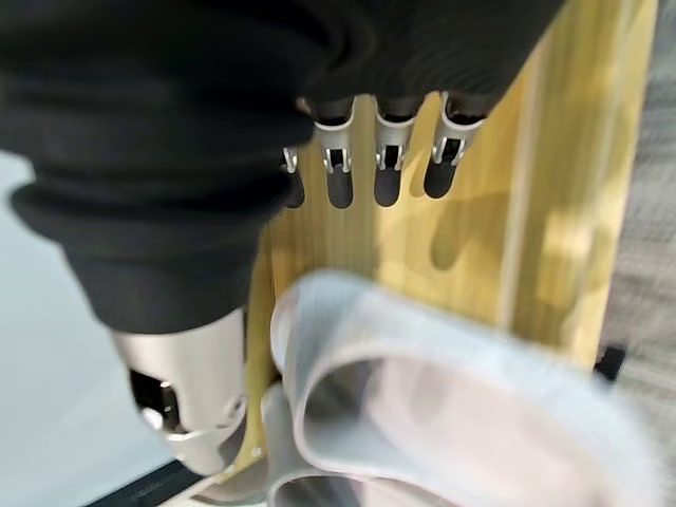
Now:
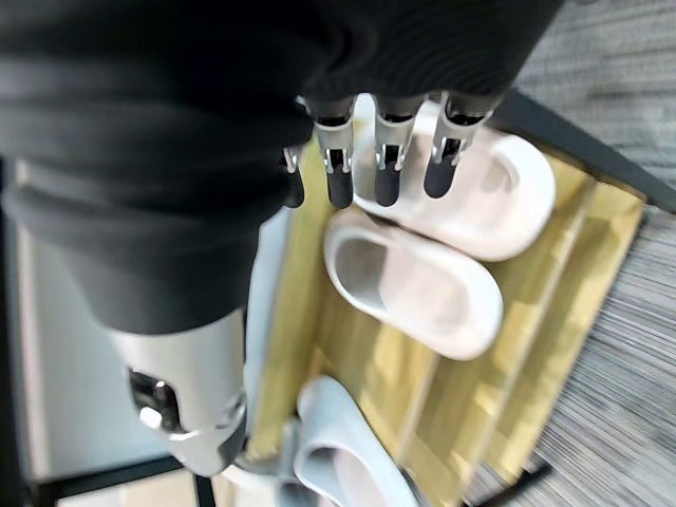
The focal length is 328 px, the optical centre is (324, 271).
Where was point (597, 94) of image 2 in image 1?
out of view
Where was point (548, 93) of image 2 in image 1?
out of view
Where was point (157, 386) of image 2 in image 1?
on the gripper
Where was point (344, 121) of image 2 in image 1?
on the gripper
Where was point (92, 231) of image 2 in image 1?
on the gripper
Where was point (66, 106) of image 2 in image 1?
on the gripper
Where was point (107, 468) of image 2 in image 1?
out of view
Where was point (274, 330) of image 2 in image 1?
hidden
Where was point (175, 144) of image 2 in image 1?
on the gripper
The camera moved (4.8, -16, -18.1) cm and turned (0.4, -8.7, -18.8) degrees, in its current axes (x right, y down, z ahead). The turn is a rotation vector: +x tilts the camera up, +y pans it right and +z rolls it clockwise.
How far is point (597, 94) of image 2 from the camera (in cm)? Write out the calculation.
Same point in image 1: out of view, so can't triangulate
Depth ≈ 49.2 cm
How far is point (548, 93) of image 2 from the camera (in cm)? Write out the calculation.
Same point in image 1: out of view, so can't triangulate
Depth ≈ 54.9 cm
